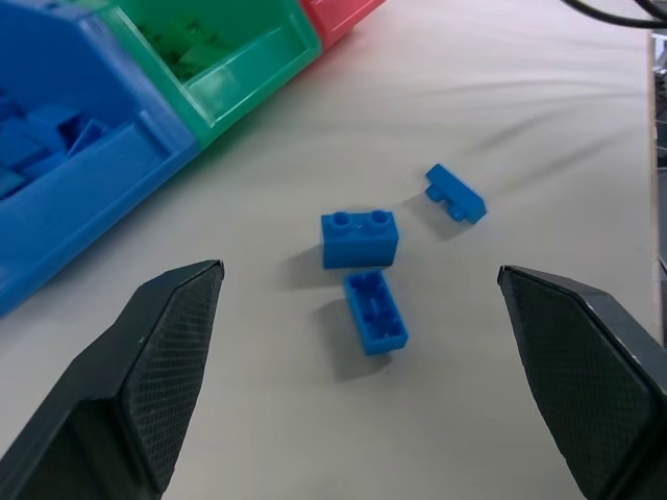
Operator: Judging by the image, how wide do you think the narrow blue block at 383,333 is in mm? Reply in plain English.
Robot: The narrow blue block at 383,333 has a width of 17 millimetres.
Operator: Compare the depth of the green block at 242,49 and the narrow blue block at 383,333. Which is farther? Reply in plain English.
Robot: Measured from the camera, the farther of the green block at 242,49 and the narrow blue block at 383,333 is the green block.
Operator: Quick question, how long is the narrow blue block at 383,333 in mm? Reply in plain English.
Robot: The longest measurement of the narrow blue block at 383,333 is around 34 millimetres.
